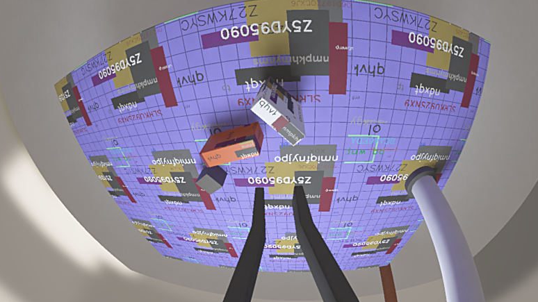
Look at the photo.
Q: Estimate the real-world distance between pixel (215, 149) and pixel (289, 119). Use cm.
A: 14 centimeters
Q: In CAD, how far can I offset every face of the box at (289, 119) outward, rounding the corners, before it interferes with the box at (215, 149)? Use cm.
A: 5 centimeters
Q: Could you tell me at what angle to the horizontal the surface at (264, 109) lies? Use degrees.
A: 0°
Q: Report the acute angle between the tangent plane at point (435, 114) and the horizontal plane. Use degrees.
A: 0°
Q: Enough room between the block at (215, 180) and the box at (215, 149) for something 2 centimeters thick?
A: yes
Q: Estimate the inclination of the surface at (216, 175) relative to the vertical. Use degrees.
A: 1°
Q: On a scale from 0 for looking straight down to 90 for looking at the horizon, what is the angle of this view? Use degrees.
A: 35°
